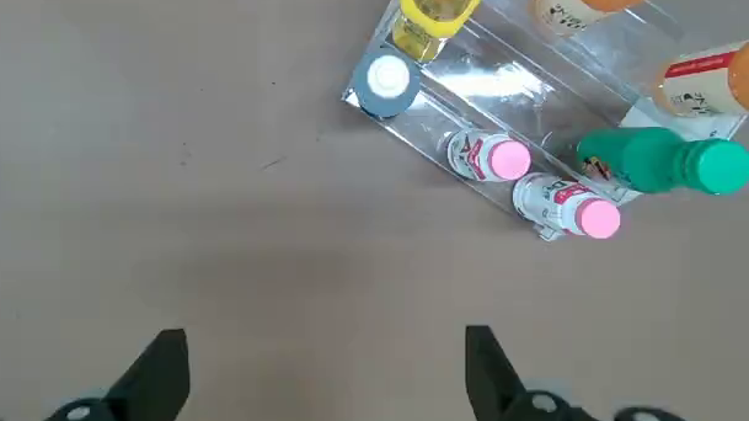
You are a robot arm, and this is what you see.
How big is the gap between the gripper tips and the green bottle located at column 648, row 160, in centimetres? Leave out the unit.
39.8

